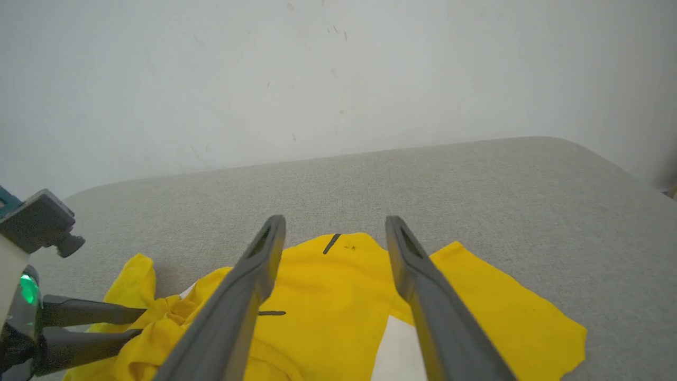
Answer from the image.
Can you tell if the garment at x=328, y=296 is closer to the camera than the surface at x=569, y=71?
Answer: Yes
